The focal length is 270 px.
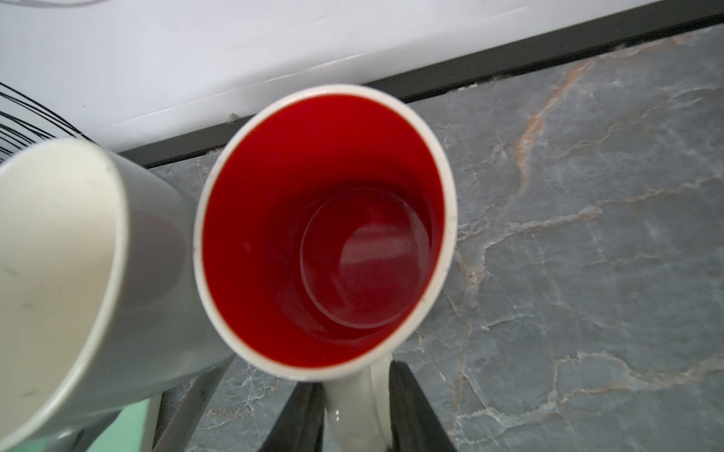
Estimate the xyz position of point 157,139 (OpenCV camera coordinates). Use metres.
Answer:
(-0.191, -0.075, 0.243)

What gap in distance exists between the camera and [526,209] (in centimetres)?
14.3

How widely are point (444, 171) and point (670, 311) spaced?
132 millimetres

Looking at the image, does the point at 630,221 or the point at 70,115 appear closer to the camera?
the point at 630,221

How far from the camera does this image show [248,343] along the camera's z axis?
7.5 cm

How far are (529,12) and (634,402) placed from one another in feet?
0.67

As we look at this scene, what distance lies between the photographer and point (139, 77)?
0.625 ft

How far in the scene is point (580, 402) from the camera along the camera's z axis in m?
0.12

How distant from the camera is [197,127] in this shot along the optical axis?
235mm

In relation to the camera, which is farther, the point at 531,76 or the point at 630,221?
the point at 531,76

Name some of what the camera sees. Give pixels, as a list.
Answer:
- upright red-lined mug [325,233]

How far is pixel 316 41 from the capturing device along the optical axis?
0.18 meters

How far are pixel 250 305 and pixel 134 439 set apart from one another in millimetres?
148

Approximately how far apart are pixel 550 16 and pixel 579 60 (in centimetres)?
4.1

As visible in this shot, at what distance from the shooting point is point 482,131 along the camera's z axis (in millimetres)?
158

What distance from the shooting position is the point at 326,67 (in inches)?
7.60

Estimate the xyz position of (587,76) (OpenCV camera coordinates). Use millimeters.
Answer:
(127, -78, 152)
